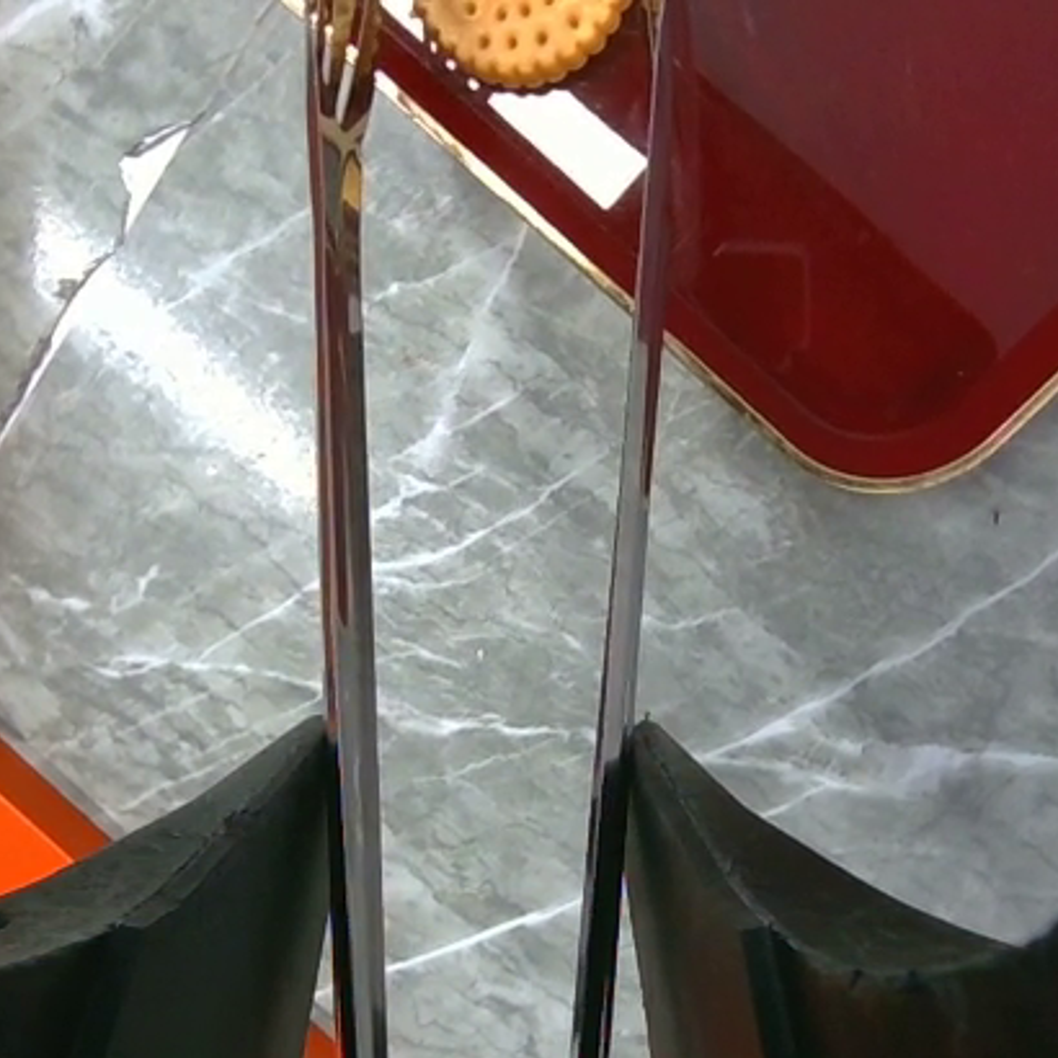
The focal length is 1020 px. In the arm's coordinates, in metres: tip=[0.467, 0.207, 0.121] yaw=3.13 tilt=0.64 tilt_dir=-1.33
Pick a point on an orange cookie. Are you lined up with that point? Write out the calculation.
Orange cookie: pixel (514, 45)
Spot straight below the gripper: (577, 583)
Error right in the image ≈ -0.011 m
Error up in the image ≈ 0.115 m
Image right, in the arm's axes = (cos(yaw), sin(yaw)) = (cos(3.13), sin(3.13)) = (-1.000, 0.012)
Image up, in the arm's axes = (-sin(yaw), cos(yaw)) = (-0.012, -1.000)
Move = error right × image right + error up × image up = -0.011 × (-1.000, 0.012) + 0.115 × (-0.012, -1.000) = (0.010, -0.115) m
Target = tip + move = (0.467, 0.207) + (0.010, -0.115) = (0.477, 0.092) m
Length of the move = √(0.010² + (-0.115)²) = 0.115 m
Lined up (within 0.02 m)? 0.115 ≥ 0.02, so no
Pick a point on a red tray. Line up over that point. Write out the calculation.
Red tray: pixel (935, 194)
Spot straight below the gripper: (577, 583)
Error right in the image ≈ 0.074 m
Error up in the image ≈ 0.085 m
Image right, in the arm's axes = (cos(yaw), sin(yaw)) = (cos(3.13), sin(3.13)) = (-1.000, 0.012)
Image up, in the arm's axes = (-sin(yaw), cos(yaw)) = (-0.012, -1.000)
Move = error right × image right + error up × image up = 0.074 × (-1.000, 0.012) + 0.085 × (-0.012, -1.000) = (-0.075, -0.084) m
Target = tip + move = (0.467, 0.207) + (-0.075, -0.084) = (0.392, 0.123) m
Length of the move = √((-0.075)² + (-0.084)²) = 0.113 m
Lined up before the move (within 0.02 m)? 0.113 ≥ 0.02, so no
